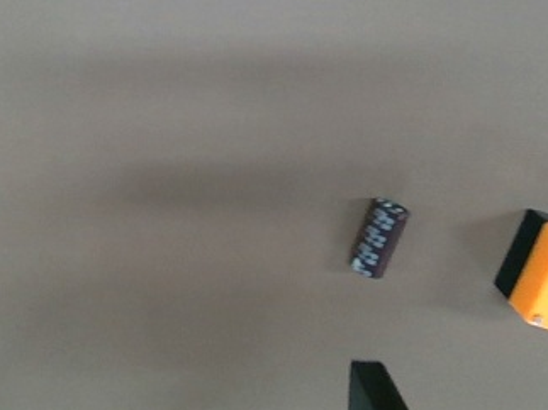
Input: How far does the surface at 357,244 lie from the point of view of this shot? Tell me briefly.
Output: Its depth is about 571 mm.
Input: Measure the straight-line distance from the surface at 36,85 to the surface at 70,117. Tell me briefly.
Output: My estimate is 37 mm.
Input: Estimate how far from the lens the surface at 190,195 is. Tell me briefly.
Output: 546 mm or so.
Input: Say the depth of the surface at 121,7. Tell me briefly.
Output: It's roughly 485 mm from the lens.
Input: How do the surface at 195,14 and the surface at 460,200 compare, which is closer to the camera? Tell me briefly.
Output: the surface at 195,14
Input: Next, the distance between the surface at 357,244 and the surface at 121,7. Tell me briefly.
Output: 276 mm or so.
Input: If I drew a straight line from the surface at 195,14 to the surface at 190,195, how long would it be? Tell me briefly.
Output: It comes to 149 mm.
